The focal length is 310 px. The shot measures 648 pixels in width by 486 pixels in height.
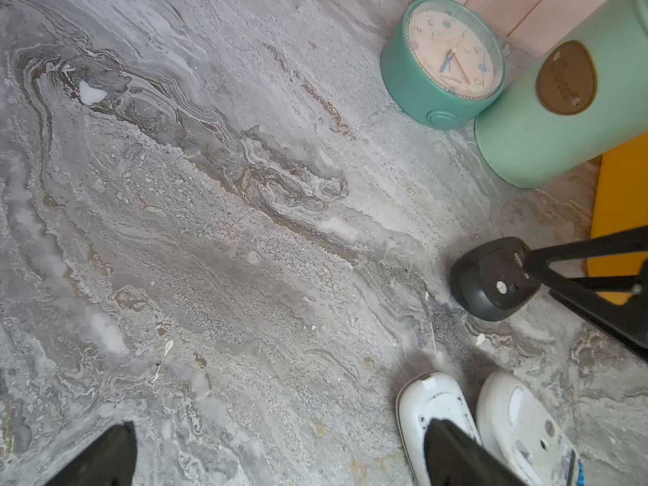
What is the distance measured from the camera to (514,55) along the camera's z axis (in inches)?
16.93

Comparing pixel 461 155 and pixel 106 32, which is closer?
pixel 106 32

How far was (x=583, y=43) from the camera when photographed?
27.5cm

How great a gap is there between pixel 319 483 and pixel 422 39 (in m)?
0.375

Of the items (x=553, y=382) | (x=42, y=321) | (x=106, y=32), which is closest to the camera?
(x=42, y=321)

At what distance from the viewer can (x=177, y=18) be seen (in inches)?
10.68

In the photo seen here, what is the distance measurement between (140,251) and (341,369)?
172 millimetres

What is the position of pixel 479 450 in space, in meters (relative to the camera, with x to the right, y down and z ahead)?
(0.038, 0.049, 0.081)

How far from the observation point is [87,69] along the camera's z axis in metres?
0.228

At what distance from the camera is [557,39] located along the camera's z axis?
46.9 centimetres

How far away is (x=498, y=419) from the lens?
234 millimetres

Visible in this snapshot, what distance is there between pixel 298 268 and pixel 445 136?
0.214 meters

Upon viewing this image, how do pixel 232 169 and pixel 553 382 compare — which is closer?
pixel 232 169

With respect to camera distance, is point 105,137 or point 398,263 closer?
point 105,137

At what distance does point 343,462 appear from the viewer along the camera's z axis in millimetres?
219

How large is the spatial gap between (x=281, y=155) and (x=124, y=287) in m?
0.160

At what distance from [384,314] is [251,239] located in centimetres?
12.5

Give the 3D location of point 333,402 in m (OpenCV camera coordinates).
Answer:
(0.006, 0.112, 0.228)

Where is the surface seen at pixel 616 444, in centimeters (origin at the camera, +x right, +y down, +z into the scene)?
(26.5, 17.4, 31.5)

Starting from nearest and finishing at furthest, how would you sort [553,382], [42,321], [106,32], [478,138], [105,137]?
[42,321]
[105,137]
[106,32]
[553,382]
[478,138]

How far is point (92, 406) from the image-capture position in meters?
0.171

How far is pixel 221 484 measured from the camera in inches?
7.34

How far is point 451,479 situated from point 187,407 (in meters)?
0.169
